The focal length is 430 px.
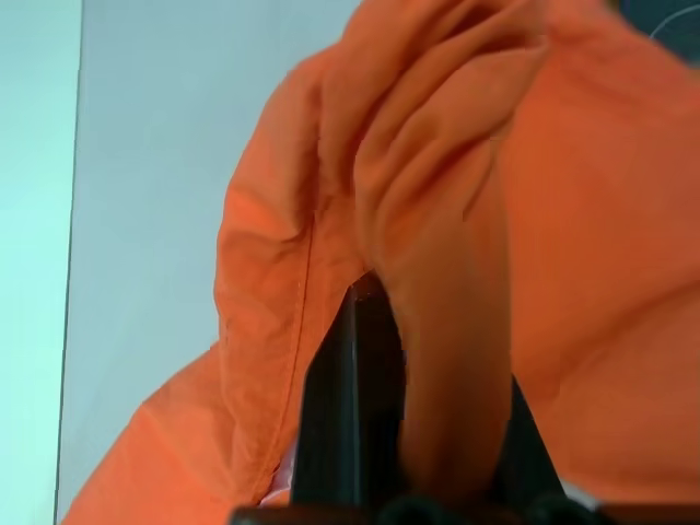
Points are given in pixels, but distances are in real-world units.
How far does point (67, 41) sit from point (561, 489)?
1.679 ft

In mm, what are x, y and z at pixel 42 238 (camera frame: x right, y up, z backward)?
(-224, 18, -315)

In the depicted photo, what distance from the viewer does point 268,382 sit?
10.9 cm

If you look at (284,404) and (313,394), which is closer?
(313,394)

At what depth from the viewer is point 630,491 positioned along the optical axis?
151 mm

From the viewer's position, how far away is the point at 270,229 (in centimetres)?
10.1

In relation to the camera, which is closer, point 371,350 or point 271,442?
point 371,350

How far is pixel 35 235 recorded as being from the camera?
0.318 m

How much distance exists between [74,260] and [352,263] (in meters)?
0.274

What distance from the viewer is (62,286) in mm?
292

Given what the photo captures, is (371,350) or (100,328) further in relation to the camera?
(100,328)

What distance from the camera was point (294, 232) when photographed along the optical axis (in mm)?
100

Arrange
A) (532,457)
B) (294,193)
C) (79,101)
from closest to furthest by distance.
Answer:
(532,457) < (294,193) < (79,101)

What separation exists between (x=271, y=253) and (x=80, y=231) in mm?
268

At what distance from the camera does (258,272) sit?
0.105m

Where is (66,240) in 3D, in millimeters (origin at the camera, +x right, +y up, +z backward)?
(-202, 17, -307)

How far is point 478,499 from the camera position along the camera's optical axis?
6.5 centimetres

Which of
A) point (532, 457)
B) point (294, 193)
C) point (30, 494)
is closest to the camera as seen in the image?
point (532, 457)

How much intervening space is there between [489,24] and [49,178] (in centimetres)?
37.2

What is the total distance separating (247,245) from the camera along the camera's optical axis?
0.103 metres

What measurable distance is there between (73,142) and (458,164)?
37.8 centimetres

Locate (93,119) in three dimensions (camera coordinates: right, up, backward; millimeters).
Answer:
(-208, 119, -352)

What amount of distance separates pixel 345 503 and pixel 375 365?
2.0 cm
